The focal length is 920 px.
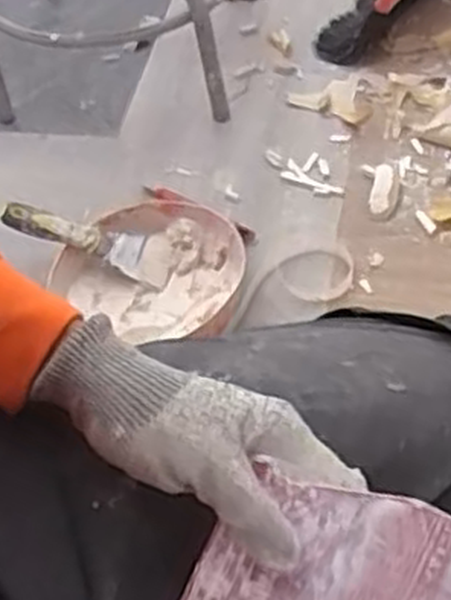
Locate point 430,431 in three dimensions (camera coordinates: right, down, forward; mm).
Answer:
(117, 74, 523)

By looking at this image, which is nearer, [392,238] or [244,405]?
[244,405]

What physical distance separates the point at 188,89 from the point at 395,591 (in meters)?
0.949

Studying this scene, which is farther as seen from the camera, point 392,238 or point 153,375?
point 392,238

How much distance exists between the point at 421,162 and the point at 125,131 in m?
0.387

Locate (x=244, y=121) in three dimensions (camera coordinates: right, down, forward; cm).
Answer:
(2.5, -23.7, 119.4)

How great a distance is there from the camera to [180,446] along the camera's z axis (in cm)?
44.6

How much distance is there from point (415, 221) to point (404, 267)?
6.6 centimetres

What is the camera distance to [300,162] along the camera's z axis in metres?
1.128

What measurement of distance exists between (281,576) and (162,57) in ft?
3.179

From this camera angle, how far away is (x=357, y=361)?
546 millimetres

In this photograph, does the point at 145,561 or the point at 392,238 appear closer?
the point at 145,561

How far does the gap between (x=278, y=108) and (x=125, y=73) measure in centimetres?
22.7

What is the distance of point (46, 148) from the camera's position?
1.201 metres

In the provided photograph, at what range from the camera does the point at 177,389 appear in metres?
0.465

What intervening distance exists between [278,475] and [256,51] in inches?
36.33

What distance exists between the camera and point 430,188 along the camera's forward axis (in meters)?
1.085

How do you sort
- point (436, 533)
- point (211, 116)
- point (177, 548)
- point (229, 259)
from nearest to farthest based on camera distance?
point (436, 533)
point (177, 548)
point (229, 259)
point (211, 116)

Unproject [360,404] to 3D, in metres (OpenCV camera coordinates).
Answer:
(0.078, 0.059, 0.530)

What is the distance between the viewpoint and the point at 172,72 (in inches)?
50.67

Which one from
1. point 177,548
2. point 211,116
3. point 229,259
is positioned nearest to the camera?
point 177,548

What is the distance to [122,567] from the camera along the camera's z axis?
50.4 centimetres

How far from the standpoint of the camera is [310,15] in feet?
4.304
